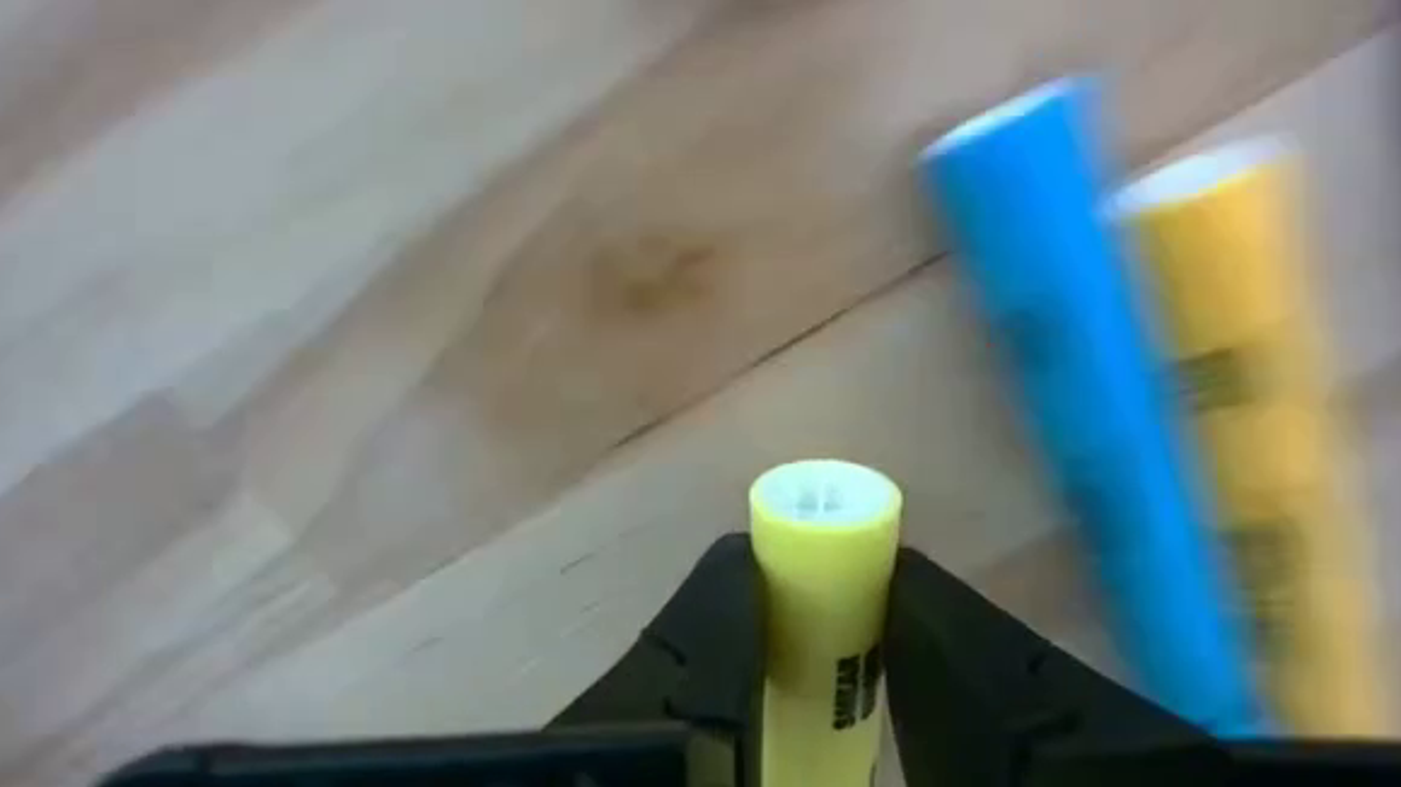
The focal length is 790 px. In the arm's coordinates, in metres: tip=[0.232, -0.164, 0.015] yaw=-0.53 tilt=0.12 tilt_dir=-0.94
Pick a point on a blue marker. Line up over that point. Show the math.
Blue marker: pixel (1090, 385)
Where the gripper would land: (832, 577)
Offset right in the picture ≈ 0.030 m
Offset up in the picture ≈ 0.029 m
Picture right, in the arm's axes = (cos(yaw), sin(yaw)) = (cos(-0.53), sin(-0.53)) = (0.863, -0.506)
Picture up, in the arm's axes = (-sin(yaw), cos(yaw)) = (0.506, 0.863)
Move = offset right × picture right + offset up × picture up = 0.030 × (0.863, -0.506) + 0.029 × (0.506, 0.863) = (0.041, 0.010) m
Goal = tip + move = (0.232, -0.164) + (0.041, 0.010) = (0.273, -0.154) m
Distance to move = √(0.041² + 0.010²) = 0.042 m
Lined up before the move (within 0.02 m)? 0.042 ≥ 0.02, so no
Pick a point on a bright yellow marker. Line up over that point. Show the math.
Bright yellow marker: pixel (822, 633)
Where the gripper would land: (832, 577)
Offset right in the picture ≈ -0.004 m
Offset up in the picture ≈ 0.003 m
Picture right, in the arm's axes = (cos(yaw), sin(yaw)) = (cos(-0.53), sin(-0.53)) = (0.863, -0.506)
Picture up, in the arm's axes = (-sin(yaw), cos(yaw)) = (0.506, 0.863)
Move = offset right × picture right + offset up × picture up = -0.004 × (0.863, -0.506) + 0.003 × (0.506, 0.863) = (-0.002, 0.005) m
Goal = tip + move = (0.232, -0.164) + (-0.002, 0.005) = (0.230, -0.159) m
Distance to move = √((-0.002)² + 0.005²) = 0.005 m
Lined up before the move (within 0.02 m)? 0.005 < 0.02, so yes
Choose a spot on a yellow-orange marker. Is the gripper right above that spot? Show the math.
Yellow-orange marker: pixel (1250, 414)
Where the gripper would land: (832, 577)
Offset right in the picture ≈ 0.053 m
Offset up in the picture ≈ 0.024 m
Picture right, in the arm's axes = (cos(yaw), sin(yaw)) = (cos(-0.53), sin(-0.53)) = (0.863, -0.506)
Picture up, in the arm's axes = (-sin(yaw), cos(yaw)) = (0.506, 0.863)
Move = offset right × picture right + offset up × picture up = 0.053 × (0.863, -0.506) + 0.024 × (0.506, 0.863) = (0.058, -0.006) m
Goal = tip + move = (0.232, -0.164) + (0.058, -0.006) = (0.290, -0.170) m
Distance to move = √(0.058² + (-0.006)²) = 0.058 m
Lined up (within 0.02 m)? 0.058 ≥ 0.02, so no
